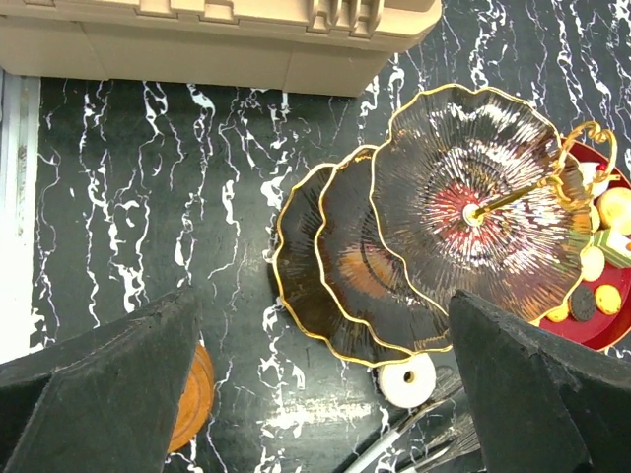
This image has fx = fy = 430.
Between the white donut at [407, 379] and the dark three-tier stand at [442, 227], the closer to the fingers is the dark three-tier stand.
